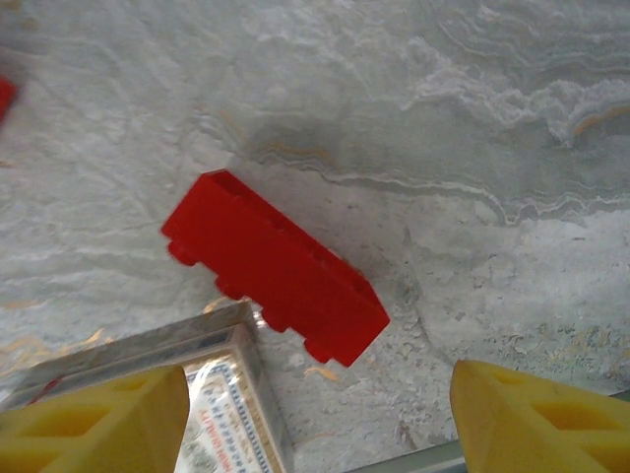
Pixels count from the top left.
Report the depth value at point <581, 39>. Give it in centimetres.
12.3 centimetres
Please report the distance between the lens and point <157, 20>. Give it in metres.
0.114 metres
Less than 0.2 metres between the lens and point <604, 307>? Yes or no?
yes
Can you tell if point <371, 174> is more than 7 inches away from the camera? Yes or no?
no
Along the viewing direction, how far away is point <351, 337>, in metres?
0.107 metres
